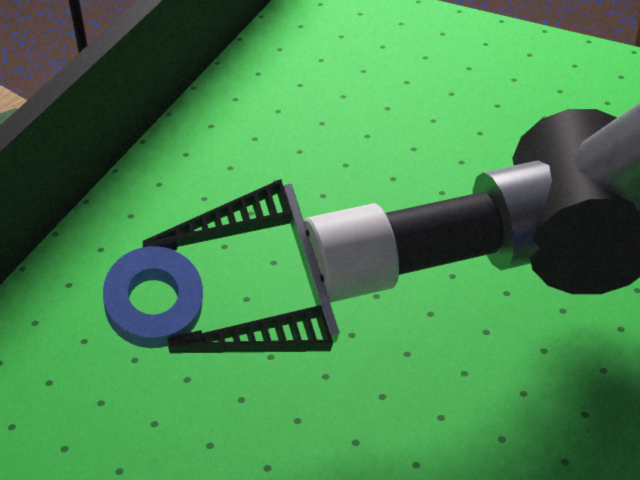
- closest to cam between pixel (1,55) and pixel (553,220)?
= pixel (553,220)
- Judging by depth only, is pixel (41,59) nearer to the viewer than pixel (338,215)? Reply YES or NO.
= NO
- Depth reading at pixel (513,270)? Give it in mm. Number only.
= 967
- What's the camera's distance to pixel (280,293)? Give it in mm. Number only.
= 954
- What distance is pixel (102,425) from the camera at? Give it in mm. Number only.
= 863
